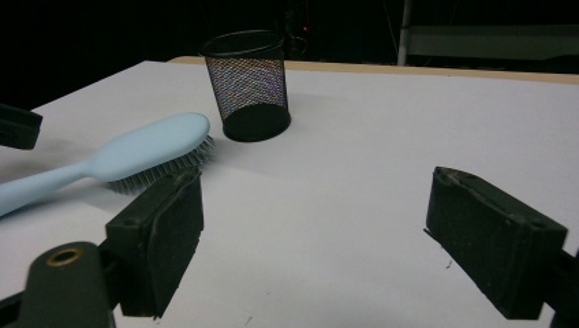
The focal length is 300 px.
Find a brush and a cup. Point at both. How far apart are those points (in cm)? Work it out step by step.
Brush: at (167, 146), depth ≈ 26.5 cm
Cup: at (242, 53), depth ≈ 27.0 cm
Gap in the image plane ≈ 10.8 cm
Depth gap = 27.0 − 26.5 = 0.5 cm
Straight-line distance = √(gap in the image plane² + depth gap²) = √(10.8² + 0.5²) = 10.8 cm
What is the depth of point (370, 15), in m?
1.78
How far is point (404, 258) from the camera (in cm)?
19.3
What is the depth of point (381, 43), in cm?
185.4
